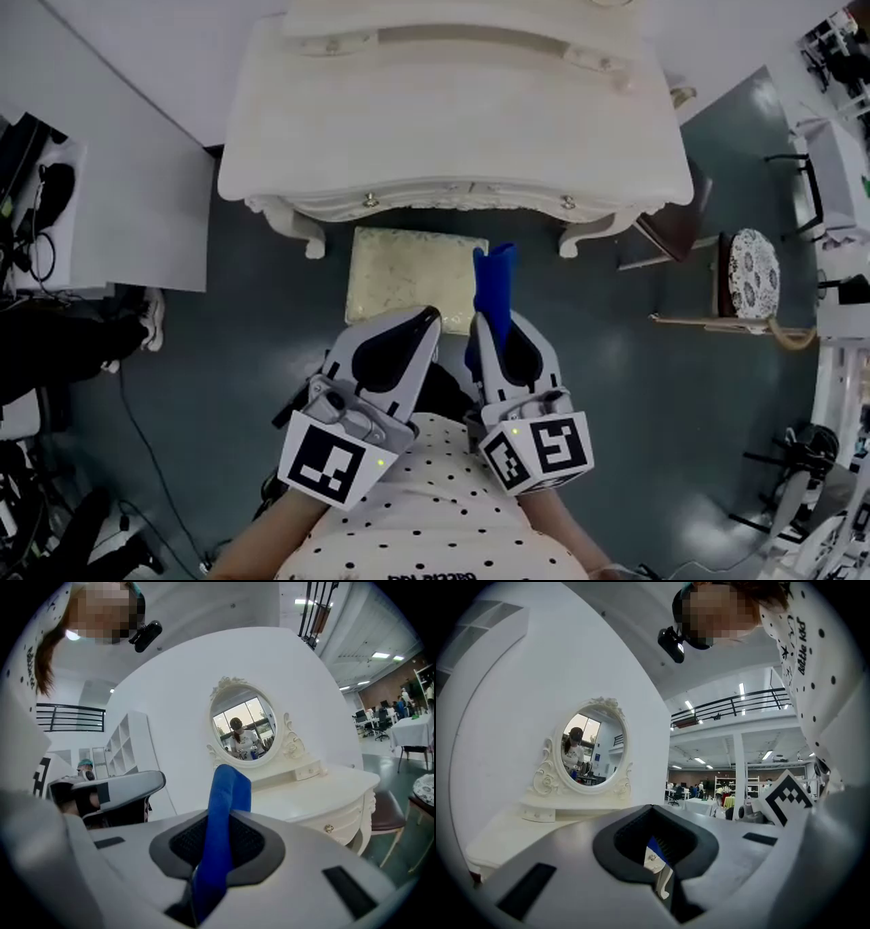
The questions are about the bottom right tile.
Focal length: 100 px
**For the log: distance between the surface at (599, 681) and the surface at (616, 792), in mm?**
about 879mm

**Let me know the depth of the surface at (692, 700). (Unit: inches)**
about 168.1in

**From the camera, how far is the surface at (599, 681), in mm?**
about 653mm

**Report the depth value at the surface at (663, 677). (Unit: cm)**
about 376.4cm

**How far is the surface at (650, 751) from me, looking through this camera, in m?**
about 1.062m

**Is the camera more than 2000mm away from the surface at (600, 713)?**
nope

